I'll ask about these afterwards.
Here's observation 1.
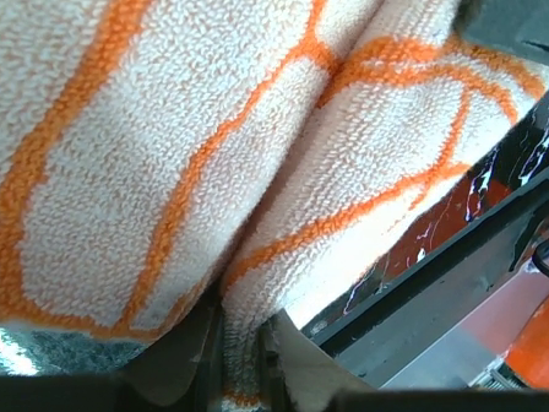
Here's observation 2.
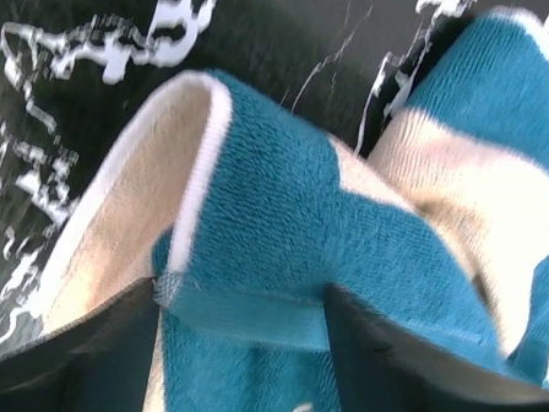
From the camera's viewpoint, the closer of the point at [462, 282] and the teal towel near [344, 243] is the teal towel near [344, 243].
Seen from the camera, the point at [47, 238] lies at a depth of 6.0 in.
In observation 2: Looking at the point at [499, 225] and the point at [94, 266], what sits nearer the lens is the point at [94, 266].
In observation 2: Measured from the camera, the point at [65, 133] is 5.8 in away.
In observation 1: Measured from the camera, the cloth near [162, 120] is 3.3 in away.
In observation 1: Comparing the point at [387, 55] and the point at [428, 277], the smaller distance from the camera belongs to the point at [387, 55].
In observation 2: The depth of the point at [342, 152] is 6.1 in.
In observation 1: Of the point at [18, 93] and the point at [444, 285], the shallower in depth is the point at [18, 93].
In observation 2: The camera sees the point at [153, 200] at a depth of 5.7 in.
